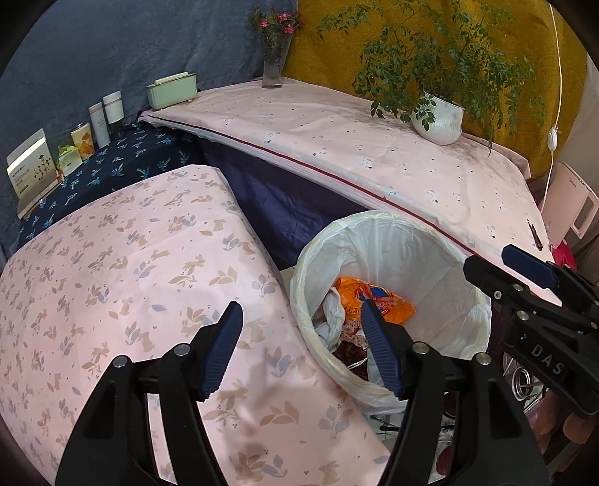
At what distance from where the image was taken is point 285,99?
27.70 inches

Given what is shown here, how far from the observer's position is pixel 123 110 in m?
0.61

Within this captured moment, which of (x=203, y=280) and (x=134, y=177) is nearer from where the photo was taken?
(x=203, y=280)

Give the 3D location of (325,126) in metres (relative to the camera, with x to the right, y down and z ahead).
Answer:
(0.060, -0.280, 0.505)

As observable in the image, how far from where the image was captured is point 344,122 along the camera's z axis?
54.3 cm

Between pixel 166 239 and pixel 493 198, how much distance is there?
0.64 meters

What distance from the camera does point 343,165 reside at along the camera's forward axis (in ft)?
1.17

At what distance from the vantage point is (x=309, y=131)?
1.542 ft

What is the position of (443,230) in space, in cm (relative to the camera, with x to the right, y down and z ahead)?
(20.9, -1.8, 29.1)

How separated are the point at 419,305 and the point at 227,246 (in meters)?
0.33

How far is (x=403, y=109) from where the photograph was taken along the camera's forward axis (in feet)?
1.72

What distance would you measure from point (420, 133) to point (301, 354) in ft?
2.16

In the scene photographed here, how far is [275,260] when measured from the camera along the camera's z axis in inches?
33.33

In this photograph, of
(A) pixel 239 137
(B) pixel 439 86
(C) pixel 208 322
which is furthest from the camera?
(B) pixel 439 86

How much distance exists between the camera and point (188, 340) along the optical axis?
195 mm

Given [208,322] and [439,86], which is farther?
[439,86]

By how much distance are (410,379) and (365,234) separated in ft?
0.92

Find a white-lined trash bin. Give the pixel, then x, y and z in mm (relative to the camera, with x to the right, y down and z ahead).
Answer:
(442,262), at (214, 29, 299)
